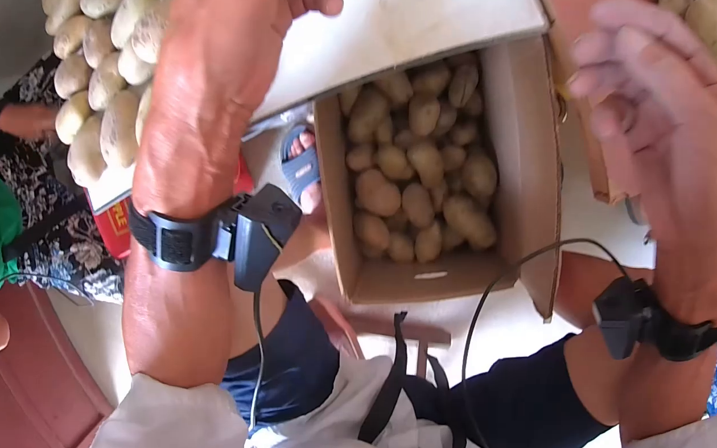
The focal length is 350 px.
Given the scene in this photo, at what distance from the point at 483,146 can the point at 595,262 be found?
0.987ft

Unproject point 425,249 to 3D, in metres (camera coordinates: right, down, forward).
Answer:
(0.120, 0.046, 0.615)

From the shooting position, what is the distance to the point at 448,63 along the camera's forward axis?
0.544 meters

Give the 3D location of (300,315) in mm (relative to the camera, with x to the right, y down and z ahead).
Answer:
(-64, 100, 370)

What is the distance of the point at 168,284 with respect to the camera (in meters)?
0.192

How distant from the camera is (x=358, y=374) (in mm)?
418

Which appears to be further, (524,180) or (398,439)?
(524,180)

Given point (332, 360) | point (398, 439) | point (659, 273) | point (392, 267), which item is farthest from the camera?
point (392, 267)

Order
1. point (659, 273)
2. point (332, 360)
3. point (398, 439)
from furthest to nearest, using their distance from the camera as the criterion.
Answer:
point (332, 360), point (398, 439), point (659, 273)

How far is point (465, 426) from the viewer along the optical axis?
36.3 centimetres

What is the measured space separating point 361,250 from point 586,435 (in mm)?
505

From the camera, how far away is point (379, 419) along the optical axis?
376 millimetres

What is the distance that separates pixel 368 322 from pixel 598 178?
599mm

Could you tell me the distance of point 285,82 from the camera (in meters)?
0.306

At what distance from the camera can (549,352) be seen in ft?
1.239

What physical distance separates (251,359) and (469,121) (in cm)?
50.1

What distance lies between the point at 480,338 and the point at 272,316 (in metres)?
0.603

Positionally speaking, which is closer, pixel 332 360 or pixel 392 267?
pixel 332 360

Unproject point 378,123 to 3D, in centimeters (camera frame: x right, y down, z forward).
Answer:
(3.2, -16.7, 56.7)

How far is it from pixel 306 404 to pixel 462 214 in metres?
0.368

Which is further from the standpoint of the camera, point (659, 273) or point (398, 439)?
point (398, 439)

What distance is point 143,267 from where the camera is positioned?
0.608 feet

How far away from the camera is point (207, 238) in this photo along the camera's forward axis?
19.0 cm
